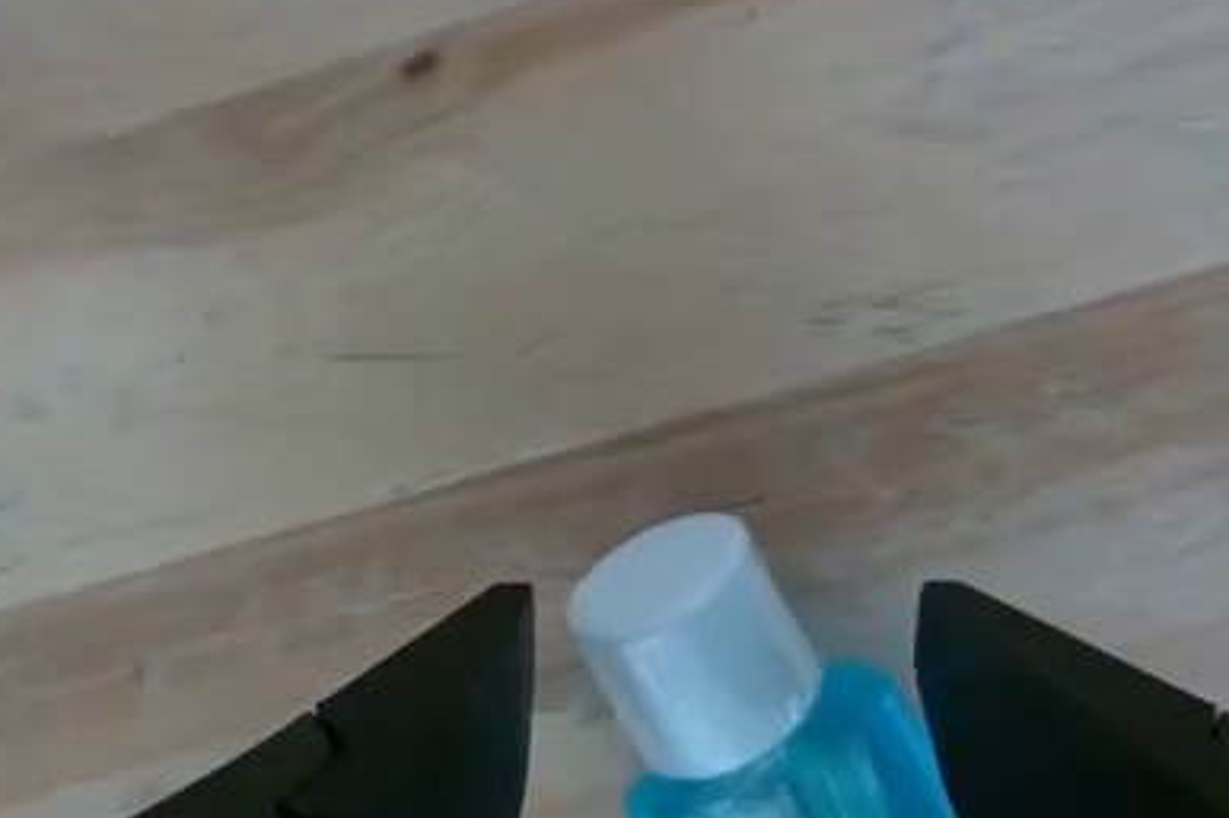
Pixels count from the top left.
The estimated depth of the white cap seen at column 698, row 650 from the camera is 12 cm.
